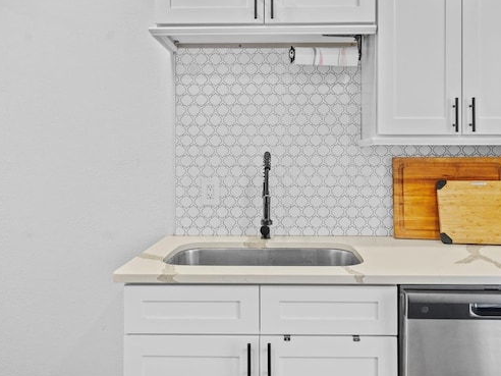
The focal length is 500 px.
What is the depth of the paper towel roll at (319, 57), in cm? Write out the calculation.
Opposite edges: (288, 56), (359, 56)
Real span ≈ 32.1 cm
Span in the image = 359 − 288 = 71 px
Depth = focal length × real span ÷ span in the image = 500 × 32.1 ÷ 71 = 226.1 cm
